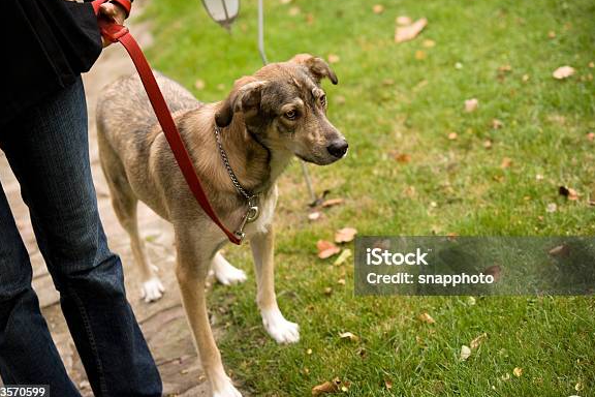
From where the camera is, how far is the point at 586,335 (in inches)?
121

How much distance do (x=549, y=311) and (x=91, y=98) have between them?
5.81 metres

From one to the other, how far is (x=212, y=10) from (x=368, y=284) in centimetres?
197

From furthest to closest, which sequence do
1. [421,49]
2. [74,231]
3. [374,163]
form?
1. [421,49]
2. [374,163]
3. [74,231]

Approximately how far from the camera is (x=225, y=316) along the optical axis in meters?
4.06

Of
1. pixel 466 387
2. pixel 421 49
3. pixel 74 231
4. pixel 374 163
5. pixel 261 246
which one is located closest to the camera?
pixel 74 231

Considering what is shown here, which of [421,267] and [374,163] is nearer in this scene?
[421,267]

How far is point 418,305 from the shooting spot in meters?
3.64

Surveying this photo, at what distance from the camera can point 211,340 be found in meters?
3.33

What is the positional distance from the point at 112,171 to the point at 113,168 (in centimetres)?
3

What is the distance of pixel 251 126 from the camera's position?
3.02 m

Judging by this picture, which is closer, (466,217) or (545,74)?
(466,217)

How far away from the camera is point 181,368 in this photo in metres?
3.70

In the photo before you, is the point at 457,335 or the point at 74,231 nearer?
the point at 74,231

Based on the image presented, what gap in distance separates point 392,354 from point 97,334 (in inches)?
58.0

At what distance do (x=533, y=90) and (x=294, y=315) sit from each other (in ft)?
9.83

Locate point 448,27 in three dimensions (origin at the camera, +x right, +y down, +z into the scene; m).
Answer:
(1.59, -1.79, 6.71)

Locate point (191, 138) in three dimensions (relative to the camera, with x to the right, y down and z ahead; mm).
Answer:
(-530, -302, 3204)

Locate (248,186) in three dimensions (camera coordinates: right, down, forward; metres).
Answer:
(-0.24, -0.06, 3.13)

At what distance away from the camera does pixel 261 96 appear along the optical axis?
2963 mm

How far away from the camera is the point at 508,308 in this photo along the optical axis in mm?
3425

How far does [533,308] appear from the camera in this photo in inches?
132

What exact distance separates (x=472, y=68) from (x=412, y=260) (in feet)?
8.69
